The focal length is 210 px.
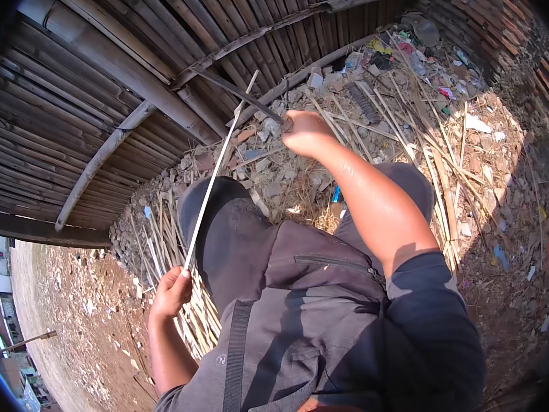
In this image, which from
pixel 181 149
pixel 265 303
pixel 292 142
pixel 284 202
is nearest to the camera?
pixel 265 303

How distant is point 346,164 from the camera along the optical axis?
0.325 metres

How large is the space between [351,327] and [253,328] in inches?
5.50

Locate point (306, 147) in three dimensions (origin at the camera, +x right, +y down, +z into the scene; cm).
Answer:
(5.6, -10.4, 36.1)

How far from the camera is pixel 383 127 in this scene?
732mm

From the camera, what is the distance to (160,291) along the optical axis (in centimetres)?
35.9

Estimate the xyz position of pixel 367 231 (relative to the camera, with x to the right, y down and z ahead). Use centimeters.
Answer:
(15.0, 4.1, 31.7)

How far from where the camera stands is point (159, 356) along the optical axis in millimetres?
298

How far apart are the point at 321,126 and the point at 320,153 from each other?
0.057 meters

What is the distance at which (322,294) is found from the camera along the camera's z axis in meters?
0.331

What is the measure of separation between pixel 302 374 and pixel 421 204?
13.58 inches

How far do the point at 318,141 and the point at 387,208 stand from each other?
16.5cm

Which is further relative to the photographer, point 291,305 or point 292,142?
point 292,142

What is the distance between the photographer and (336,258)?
310mm

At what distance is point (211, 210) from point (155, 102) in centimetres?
46.7

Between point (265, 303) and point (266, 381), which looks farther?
point (265, 303)

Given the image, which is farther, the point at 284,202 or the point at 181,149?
the point at 181,149

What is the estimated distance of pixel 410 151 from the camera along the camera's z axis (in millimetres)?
682

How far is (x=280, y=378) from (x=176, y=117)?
0.777m

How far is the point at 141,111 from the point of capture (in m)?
0.556

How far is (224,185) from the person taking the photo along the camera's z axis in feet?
1.465

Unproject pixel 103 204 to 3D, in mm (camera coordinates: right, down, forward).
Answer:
(-991, -3, 925)

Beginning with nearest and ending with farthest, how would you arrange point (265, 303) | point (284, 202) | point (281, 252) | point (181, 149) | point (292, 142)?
point (281, 252) < point (265, 303) < point (292, 142) < point (284, 202) < point (181, 149)
